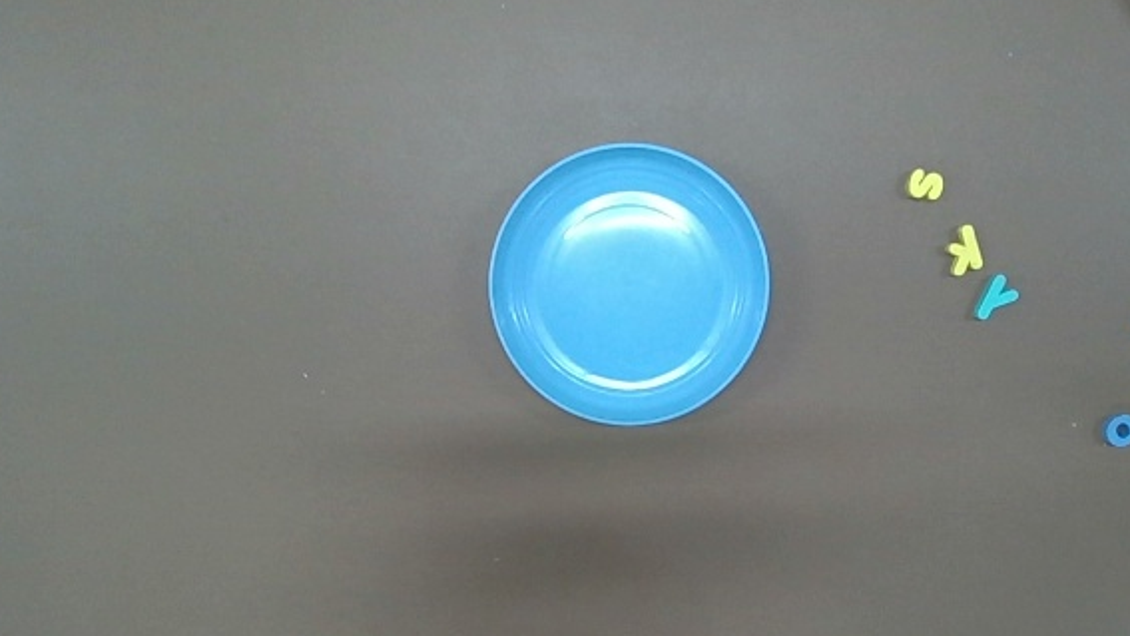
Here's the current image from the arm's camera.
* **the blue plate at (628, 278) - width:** 195 millimeters
